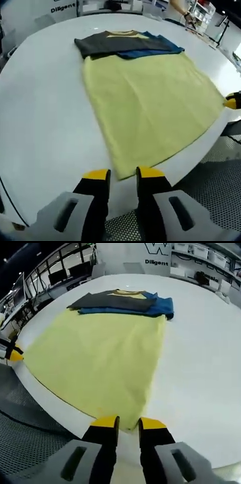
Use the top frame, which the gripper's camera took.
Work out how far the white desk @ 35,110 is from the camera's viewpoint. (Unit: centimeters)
Looks like 14.5 cm.
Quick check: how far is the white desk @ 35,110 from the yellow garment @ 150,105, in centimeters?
They're about 20.3 cm apart.
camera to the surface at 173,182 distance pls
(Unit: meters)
It's roughly 0.119 m from the lens.
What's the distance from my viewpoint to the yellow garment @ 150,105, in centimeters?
Roughly 16.6 cm.
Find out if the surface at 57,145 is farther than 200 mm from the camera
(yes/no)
No.
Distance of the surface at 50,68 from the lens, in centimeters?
Estimated at 19.3 cm.
